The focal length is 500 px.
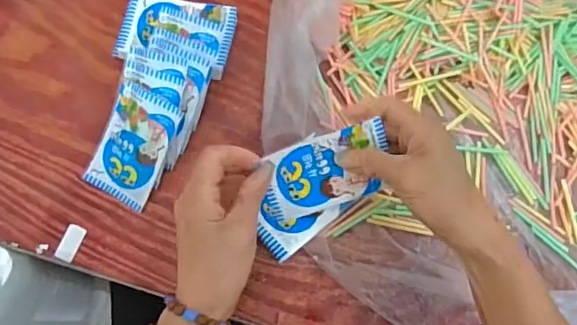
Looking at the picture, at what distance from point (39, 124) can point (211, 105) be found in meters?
0.170

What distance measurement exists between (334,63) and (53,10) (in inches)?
11.74

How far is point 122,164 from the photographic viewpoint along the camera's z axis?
18.51 inches

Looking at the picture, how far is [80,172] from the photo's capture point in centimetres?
48.5

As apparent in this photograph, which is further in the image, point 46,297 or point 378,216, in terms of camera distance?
point 46,297

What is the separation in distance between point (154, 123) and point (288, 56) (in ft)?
0.464

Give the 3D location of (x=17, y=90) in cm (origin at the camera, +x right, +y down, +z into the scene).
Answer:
(-27.0, -7.1, 50.2)

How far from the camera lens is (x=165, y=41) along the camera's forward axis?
0.476 meters

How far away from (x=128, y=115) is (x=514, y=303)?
352 millimetres

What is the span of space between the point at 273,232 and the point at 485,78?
0.863 feet

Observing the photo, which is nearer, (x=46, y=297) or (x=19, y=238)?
(x=19, y=238)

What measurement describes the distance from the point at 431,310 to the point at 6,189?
0.411 m

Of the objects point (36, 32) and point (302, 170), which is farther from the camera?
point (36, 32)

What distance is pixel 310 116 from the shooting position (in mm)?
487

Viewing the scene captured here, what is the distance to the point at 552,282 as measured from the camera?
45.8cm

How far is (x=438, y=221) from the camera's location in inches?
14.10

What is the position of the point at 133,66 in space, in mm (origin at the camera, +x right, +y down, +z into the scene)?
(-145, -89, 469)

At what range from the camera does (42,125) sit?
1.627ft

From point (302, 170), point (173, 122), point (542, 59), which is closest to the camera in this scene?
point (302, 170)

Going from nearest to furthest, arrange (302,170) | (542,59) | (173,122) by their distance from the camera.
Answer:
(302,170)
(173,122)
(542,59)

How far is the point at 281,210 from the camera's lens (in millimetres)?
418

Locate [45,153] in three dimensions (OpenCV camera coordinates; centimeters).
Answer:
(-23.6, -0.9, 48.8)

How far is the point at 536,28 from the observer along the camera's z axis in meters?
0.512
